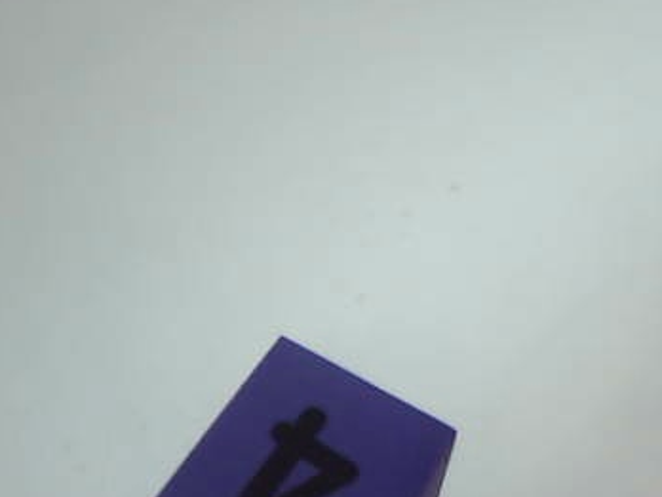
Input: What's the distance from my viewpoint to the spot at pixel 25,138?
[A] 8.8 inches [B] 12.9 inches
Output: B
Input: What's the distance from my viewpoint to the spot at pixel 362,12?
[A] 14.9 inches [B] 8.5 inches [C] 4.9 inches
Output: A
Input: What's the distance from my viewpoint to the spot at pixel 280,130?
[A] 8.6 inches [B] 13.1 inches
Output: B
